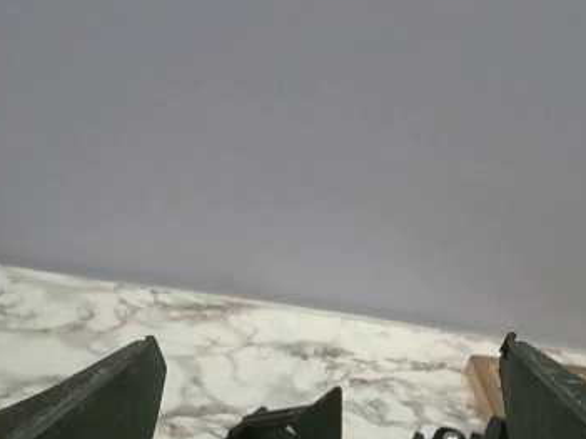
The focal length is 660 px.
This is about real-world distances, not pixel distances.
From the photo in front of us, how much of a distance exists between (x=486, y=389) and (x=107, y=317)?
1.495ft

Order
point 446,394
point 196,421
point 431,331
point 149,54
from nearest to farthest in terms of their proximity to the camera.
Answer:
point 196,421 → point 149,54 → point 446,394 → point 431,331

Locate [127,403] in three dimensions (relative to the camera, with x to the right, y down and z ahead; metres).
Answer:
(-0.032, 0.036, 0.129)

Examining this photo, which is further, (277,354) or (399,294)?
(399,294)

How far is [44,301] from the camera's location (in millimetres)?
773

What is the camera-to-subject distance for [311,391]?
2.394 ft

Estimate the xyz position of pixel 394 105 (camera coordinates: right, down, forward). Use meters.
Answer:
(0.117, -0.128, 0.746)

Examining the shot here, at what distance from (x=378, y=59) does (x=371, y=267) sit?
0.270 meters

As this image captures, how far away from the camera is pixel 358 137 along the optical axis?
763mm

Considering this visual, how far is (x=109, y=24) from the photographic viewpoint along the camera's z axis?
0.697 meters

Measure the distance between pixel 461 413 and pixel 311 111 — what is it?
393mm

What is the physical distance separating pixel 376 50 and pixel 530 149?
0.226 m

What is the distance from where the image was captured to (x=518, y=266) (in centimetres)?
85.6

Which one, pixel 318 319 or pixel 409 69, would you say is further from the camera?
pixel 318 319

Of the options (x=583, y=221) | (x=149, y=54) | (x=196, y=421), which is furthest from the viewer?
(x=583, y=221)

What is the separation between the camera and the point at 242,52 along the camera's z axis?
0.714 m

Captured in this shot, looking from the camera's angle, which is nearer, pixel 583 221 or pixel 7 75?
pixel 7 75

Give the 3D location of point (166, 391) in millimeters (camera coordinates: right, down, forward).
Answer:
(-132, 180, 686)

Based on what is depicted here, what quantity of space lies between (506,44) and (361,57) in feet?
0.527

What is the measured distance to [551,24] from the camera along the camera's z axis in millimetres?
705

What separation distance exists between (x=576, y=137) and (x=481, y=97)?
5.34 inches

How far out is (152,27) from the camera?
0.699 m

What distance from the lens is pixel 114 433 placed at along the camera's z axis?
0.401 feet
